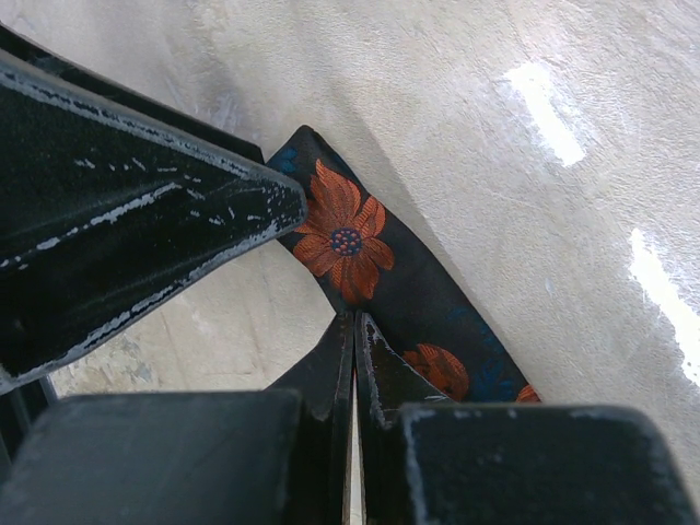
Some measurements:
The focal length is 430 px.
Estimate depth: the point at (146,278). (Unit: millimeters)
That's 105mm.
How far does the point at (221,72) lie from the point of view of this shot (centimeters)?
17.6cm, roughly.
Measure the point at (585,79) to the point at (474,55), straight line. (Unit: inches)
That's roughly 1.3in.
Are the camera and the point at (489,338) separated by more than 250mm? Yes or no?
no
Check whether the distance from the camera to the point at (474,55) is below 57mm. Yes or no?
no
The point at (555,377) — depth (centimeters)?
It's about 12.9cm away.
